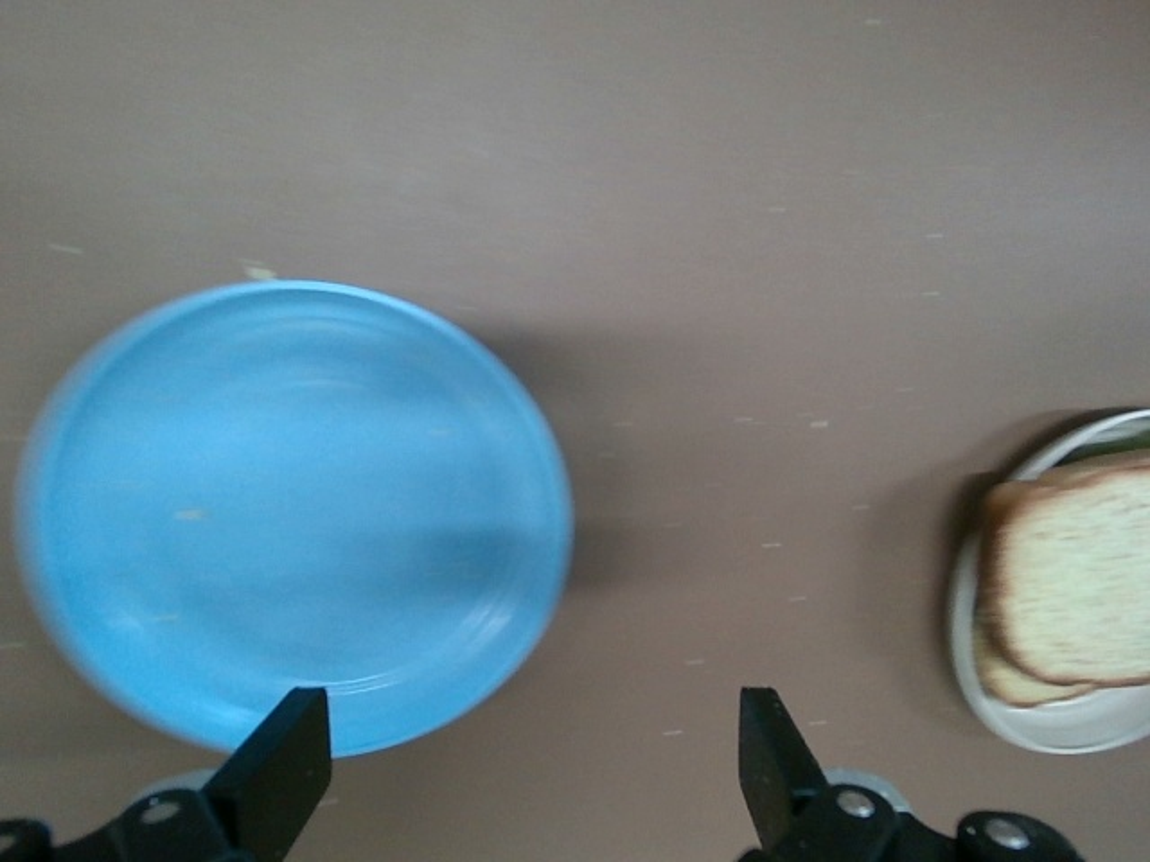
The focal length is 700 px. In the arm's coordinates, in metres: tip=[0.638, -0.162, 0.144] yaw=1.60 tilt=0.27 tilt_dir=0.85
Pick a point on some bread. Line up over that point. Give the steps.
Bread: at (1064, 588)
Spot straight below the gripper: (490, 497)
Error right in the image ≈ 0.269 m
Error up in the image ≈ -0.058 m
Image right, in the arm's axes = (cos(yaw), sin(yaw)) = (cos(1.60), sin(1.60)) = (-0.029, 1.000)
Image up, in the arm's axes = (-sin(yaw), cos(yaw)) = (-1.000, -0.029)
Move = error right · image right + error up · image up = 0.269 · (-0.029, 1.000) + (-0.058) · (-1.000, -0.029) = (0.050, 0.271) m
New position = tip + move = (0.638, -0.162) + (0.050, 0.271) = (0.688, 0.109) m
Length of the move = √(0.050² + 0.271²) = 0.276 m
Lined up before the move (within 0.02 m)? 0.276 ≥ 0.02, so no
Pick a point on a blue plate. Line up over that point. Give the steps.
Blue plate: at (290, 485)
Spot straight below the gripper: (490, 497)
Error right in the image ≈ -0.082 m
Error up in the image ≈ 0.011 m
Image right, in the arm's axes = (cos(yaw), sin(yaw)) = (cos(1.60), sin(1.60)) = (-0.029, 1.000)
Image up, in the arm's axes = (-sin(yaw), cos(yaw)) = (-1.000, -0.029)
Move = error right · image right + error up · image up = -0.082 · (-0.029, 1.000) + 0.011 · (-1.000, -0.029) = (-0.009, -0.082) m
New position = tip + move = (0.638, -0.162) + (-0.009, -0.082) = (0.629, -0.244) m
Length of the move = √((-0.009)² + (-0.082)²) = 0.082 m
Lined up before the move (within 0.02 m)? 0.082 ≥ 0.02, so no
